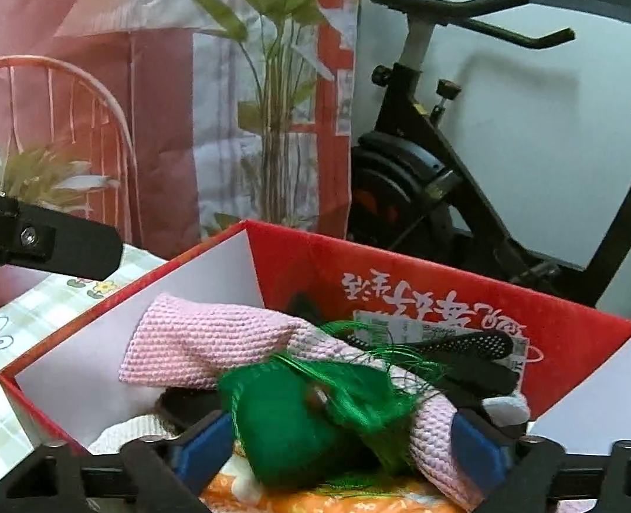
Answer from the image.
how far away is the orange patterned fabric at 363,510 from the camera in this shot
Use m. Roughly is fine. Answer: 0.15 m.
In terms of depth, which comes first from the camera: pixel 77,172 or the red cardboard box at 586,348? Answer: The red cardboard box at 586,348.
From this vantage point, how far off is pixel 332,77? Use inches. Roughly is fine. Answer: 35 in.
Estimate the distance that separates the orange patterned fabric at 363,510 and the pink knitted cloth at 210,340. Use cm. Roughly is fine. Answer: 13 cm.
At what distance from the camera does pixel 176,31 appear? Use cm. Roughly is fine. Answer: 60 cm.
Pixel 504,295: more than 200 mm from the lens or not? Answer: Yes.
